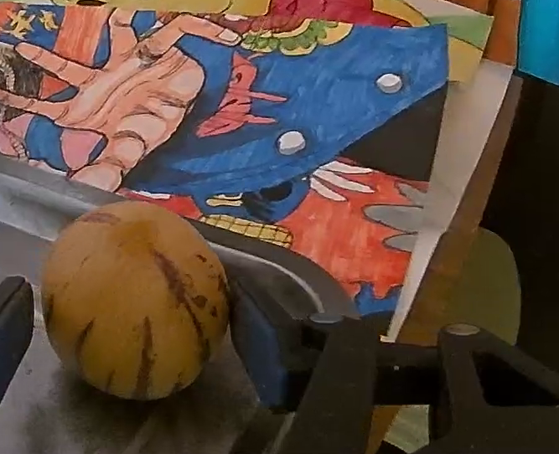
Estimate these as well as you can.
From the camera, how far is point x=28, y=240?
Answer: The camera is 8.4 inches from point x=28, y=240.
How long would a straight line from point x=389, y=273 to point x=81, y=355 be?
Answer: approx 4.3 inches
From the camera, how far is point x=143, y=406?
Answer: Somewhere near 6.5 inches.
